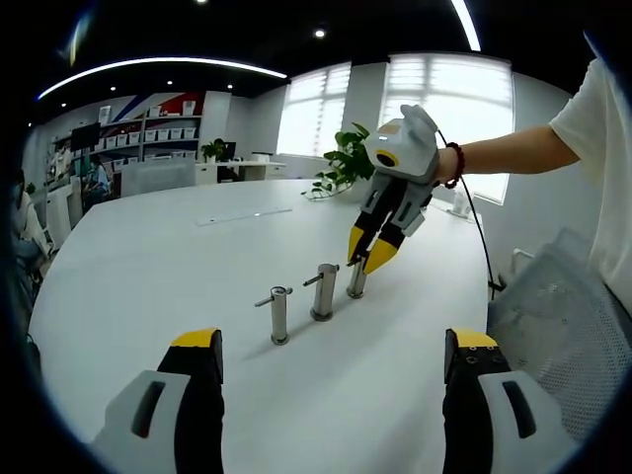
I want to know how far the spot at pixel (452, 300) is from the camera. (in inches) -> It's 11.4 in away.
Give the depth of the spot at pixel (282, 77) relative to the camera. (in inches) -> About 126.9 in.
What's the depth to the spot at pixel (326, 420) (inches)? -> About 4.6 in.
